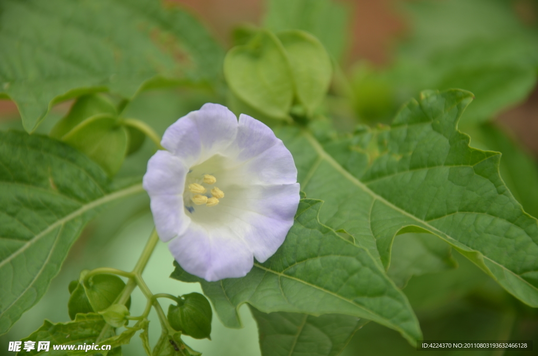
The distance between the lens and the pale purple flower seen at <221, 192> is 13.3 cm.
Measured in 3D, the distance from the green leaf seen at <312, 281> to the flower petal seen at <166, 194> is 3.1 cm.
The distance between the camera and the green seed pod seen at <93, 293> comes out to 12.1 cm.
